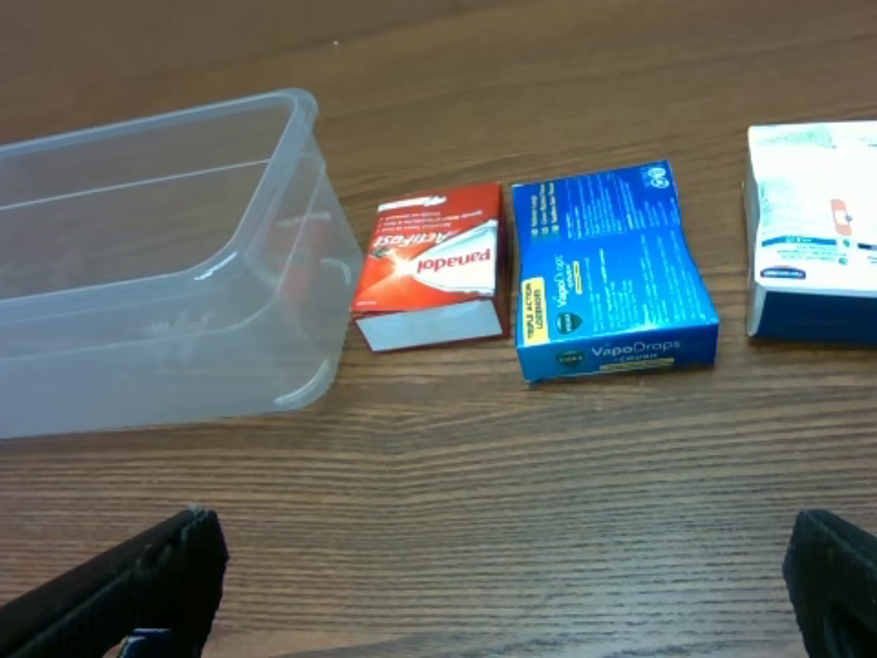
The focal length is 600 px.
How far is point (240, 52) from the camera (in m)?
0.610
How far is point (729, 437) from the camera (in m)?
0.231
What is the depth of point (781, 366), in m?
0.247
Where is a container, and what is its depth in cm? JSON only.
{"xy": [139, 253], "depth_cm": 35.8}
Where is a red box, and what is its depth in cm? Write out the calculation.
Location: (432, 300)
Endpoints: (363, 276), (504, 258)
Size in pixels = √((504 - 363)² + (276 - 258)²) = 142 px
Actual size ≈ 7.0 cm
Distance = focal length · actual size / size in pixels = 600 · 7.0 / 142 = 29.6 cm
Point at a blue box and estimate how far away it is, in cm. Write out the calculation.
Location: (618, 313)
Endpoints: (519, 279), (694, 261)
Size in pixels = √((694 - 519)² + (279 - 261)²) = 176 px
Actual size ≈ 7.6 cm
Distance = focal length · actual size / size in pixels = 600 · 7.6 / 176 = 25.9 cm
